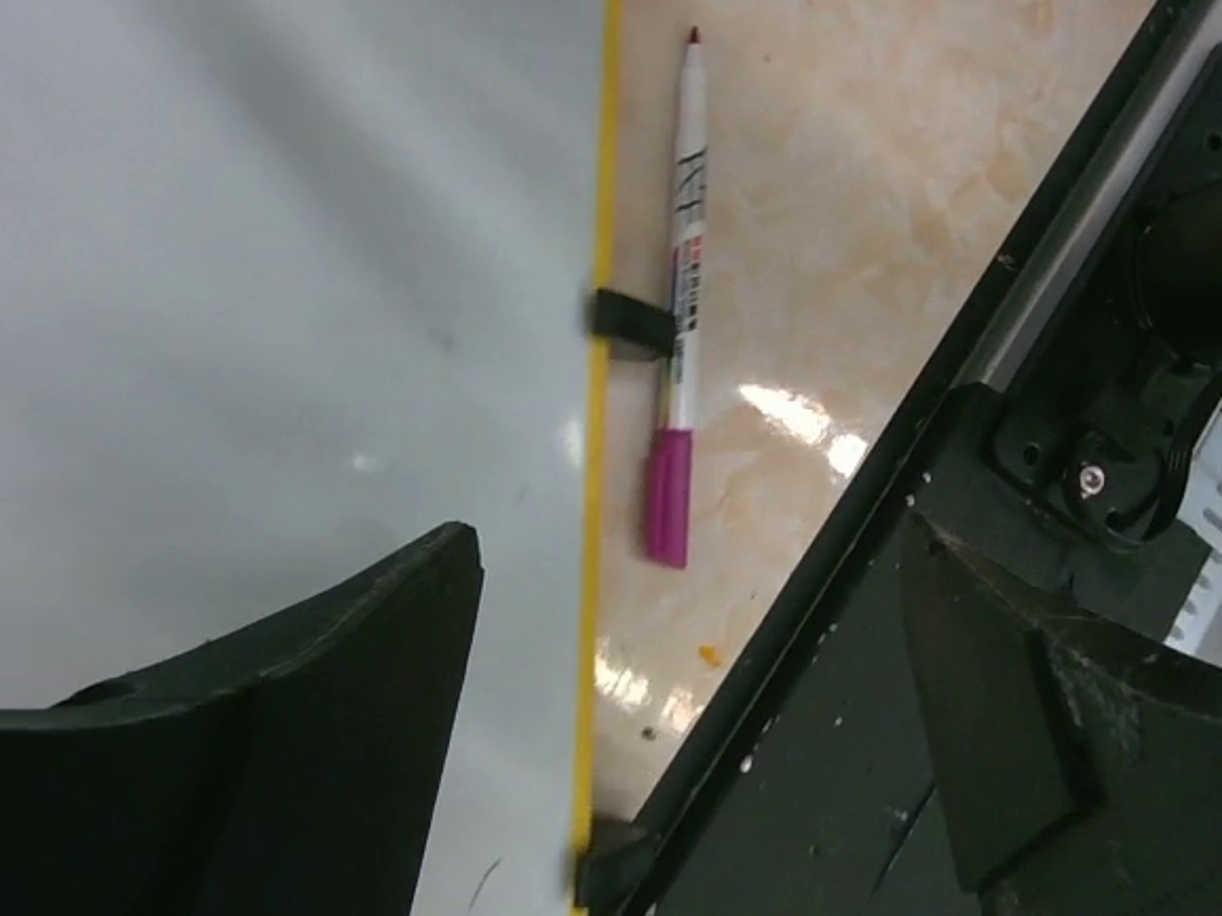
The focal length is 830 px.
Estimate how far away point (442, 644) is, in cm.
12.4
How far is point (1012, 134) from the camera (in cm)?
29.5
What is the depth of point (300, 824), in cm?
8.1
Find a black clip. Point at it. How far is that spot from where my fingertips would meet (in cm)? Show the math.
Where the fingertips would meet: at (685, 542), depth ≈ 14.9 cm
Black clip: at (629, 321), depth ≈ 22.5 cm
Ahead = object depth - fingertip depth = 22.5 - 14.9 = 7.6 cm
Right of the fingertips ≈ -1.5 cm
Down from the fingertips ≈ -5.0 cm
Total distance = sqrt(ahead^2 + right^2 + down^2) = sqrt(7.6^2 + (-1.5)^2 + (-5.0)^2) = 9.2 cm
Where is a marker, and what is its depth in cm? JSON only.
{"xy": [686, 326], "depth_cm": 25.6}
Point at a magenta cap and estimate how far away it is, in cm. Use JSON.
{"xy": [670, 499], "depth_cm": 25.2}
